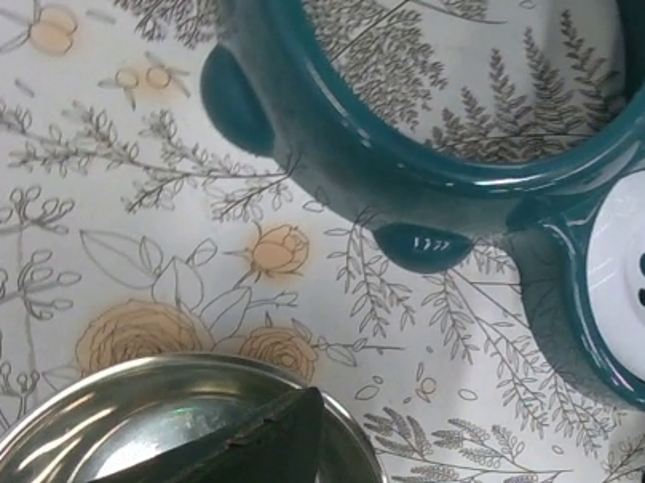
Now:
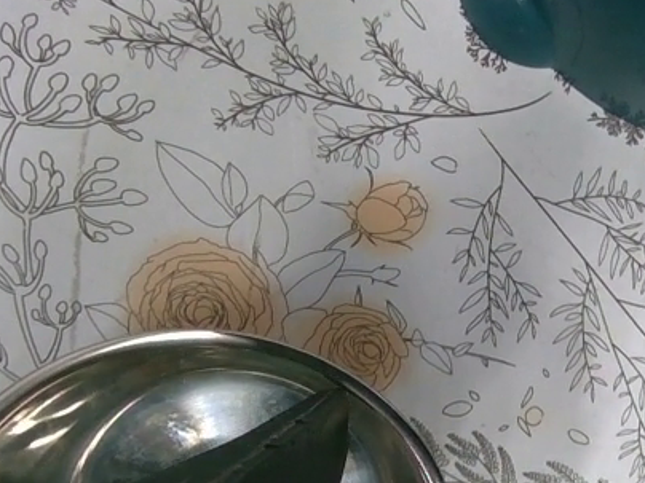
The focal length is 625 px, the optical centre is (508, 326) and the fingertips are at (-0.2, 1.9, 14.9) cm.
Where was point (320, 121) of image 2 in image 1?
[209, 193]
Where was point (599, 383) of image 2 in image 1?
[473, 349]
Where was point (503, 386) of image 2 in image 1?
[399, 367]
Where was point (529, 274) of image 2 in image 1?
[398, 277]
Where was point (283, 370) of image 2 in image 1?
[221, 385]
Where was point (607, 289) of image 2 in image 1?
[460, 276]
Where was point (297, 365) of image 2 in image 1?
[243, 377]
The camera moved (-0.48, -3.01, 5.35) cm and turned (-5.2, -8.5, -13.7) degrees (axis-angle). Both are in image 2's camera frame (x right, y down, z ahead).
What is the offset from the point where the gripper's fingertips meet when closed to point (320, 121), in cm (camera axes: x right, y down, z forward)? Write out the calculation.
Match in image 1: (209, 193)
Lens distortion: small
Corrected for the turn = (209, 193) rotated by (5.2, 8.5, 13.7) degrees = (353, 86)
Disparity in y = 86 − 121 = -35 px
Pixels from centre = 86 − 326 = -240 px
Depth = (focal length × move down − pixels from centre × move ahead) ÷ disparity = (625 × (-3.01) − (-240) × 5.35) ÷ (-35) = (-1881.25 − (-1284)) ÷ (-35) = -597.25 ÷ (-35) = 17.1 cm
Right of the camera = (x − centre x) × depth ÷ focal length = (320 − 508) × 17.1 ÷ 625 = -5.1 cm
Down from the camera = (y − centre y) × depth ÷ focal length = (121 − 326) × 17.1 ÷ 625 = -5.6 cm
Offset = (right, down, depth) − fingertips = (-5.1, -5.6, 17.1) − (-0.2, 1.9, 14.9) = (-4.9, -7.5, 2.2) cm
Between the fingers? no
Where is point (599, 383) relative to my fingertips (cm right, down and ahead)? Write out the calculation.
Match in image 1: (473, 349)
Lens distortion: small
Corrected for the turn = (473, 349) rotated by (5.2, 8.5, 13.7) degrees = (567, 295)
Disparity in y = 295 − 383 = -88 px
Pixels from centre = 295 − 326 = -31 px
Depth = (focal length × move down − pixels from centre × move ahead) ÷ disparity = (625 × (-3.01) − (-31) × 5.35) ÷ (-88) = (-1881.25 − (-165.85)) ÷ (-88) = -1715.4 ÷ (-88) = 19.5 cm
Right of the camera = (x − centre x) × depth ÷ focal length = (599 − 508) × 19.5 ÷ 625 = 2.8 cm
Down from the camera = (y − centre y) × depth ÷ focal length = (383 − 326) × 19.5 ÷ 625 = 1.8 cm
Offset = (right, down, depth) − fingertips = (2.8, 1.8, 19.5) − (-0.2, 1.9, 14.9) = (3.0, -0.1, 4.6) cm
Between the fingers? no
